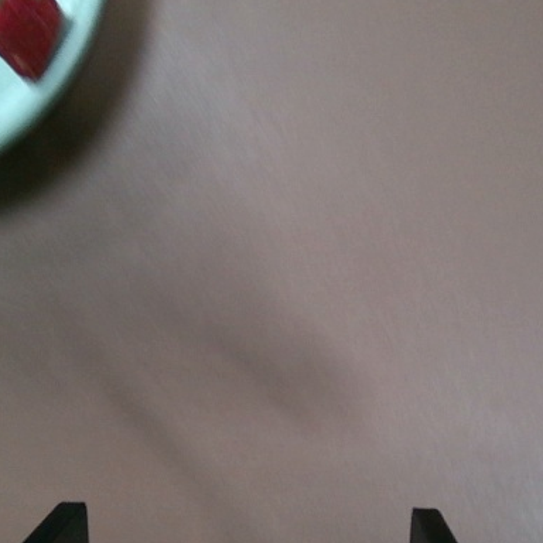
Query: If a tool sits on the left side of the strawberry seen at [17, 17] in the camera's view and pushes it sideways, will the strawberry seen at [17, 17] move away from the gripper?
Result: no
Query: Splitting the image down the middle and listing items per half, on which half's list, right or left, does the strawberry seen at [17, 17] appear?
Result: left
